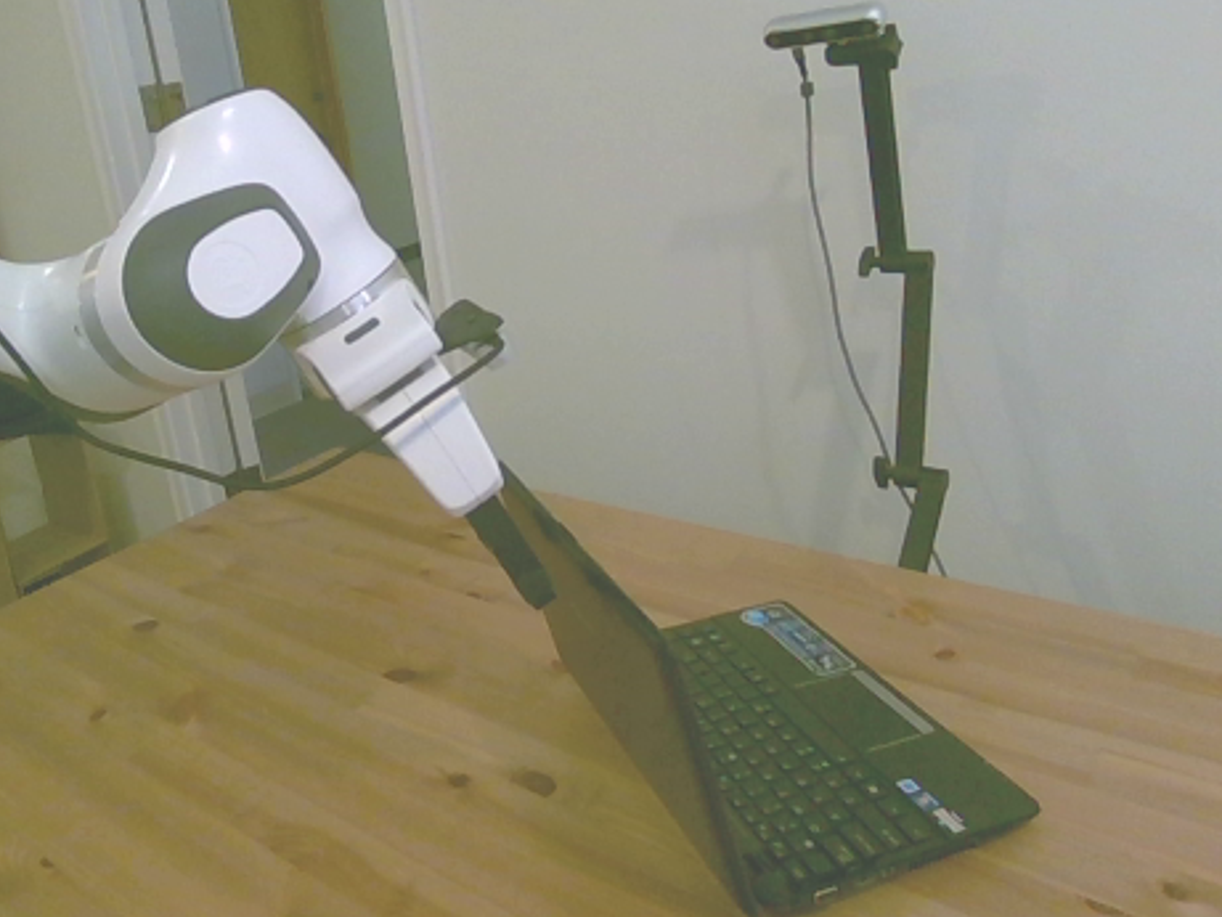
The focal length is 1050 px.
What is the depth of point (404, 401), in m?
0.56
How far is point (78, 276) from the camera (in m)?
0.54
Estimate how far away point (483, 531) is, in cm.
61.0
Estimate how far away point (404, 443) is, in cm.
55.1
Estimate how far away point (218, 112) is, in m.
0.56
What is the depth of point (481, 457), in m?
0.56
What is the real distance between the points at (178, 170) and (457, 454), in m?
0.21
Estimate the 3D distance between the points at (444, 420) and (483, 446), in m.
0.03
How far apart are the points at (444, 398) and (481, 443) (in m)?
0.03
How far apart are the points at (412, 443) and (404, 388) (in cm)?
3.1
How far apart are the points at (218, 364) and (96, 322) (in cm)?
6.5
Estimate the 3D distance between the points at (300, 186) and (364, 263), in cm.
5.6
